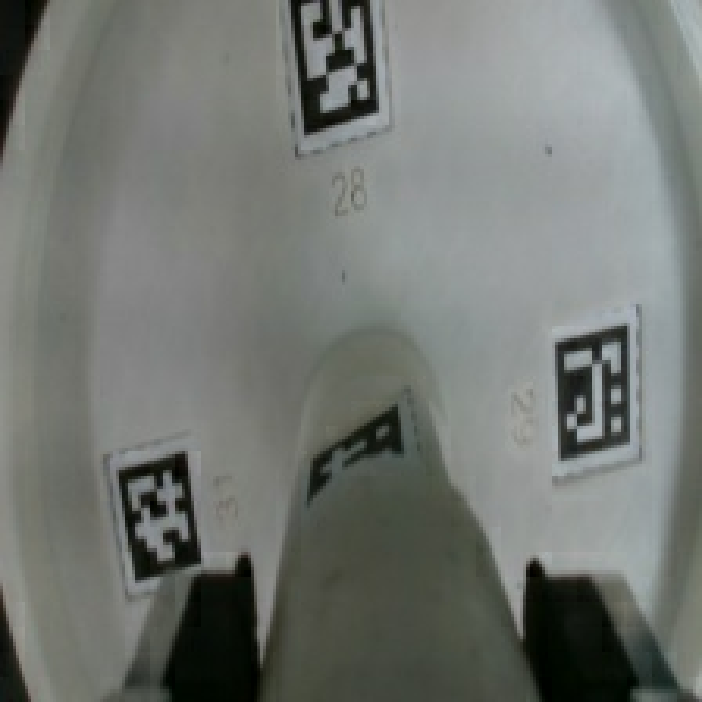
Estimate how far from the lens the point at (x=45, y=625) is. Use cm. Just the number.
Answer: 14.5
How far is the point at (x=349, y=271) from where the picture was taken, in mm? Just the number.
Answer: 138
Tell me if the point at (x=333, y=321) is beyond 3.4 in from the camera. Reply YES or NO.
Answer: YES
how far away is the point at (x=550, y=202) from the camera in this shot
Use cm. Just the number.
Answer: 13.5
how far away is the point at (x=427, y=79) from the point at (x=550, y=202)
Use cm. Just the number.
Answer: 3.8
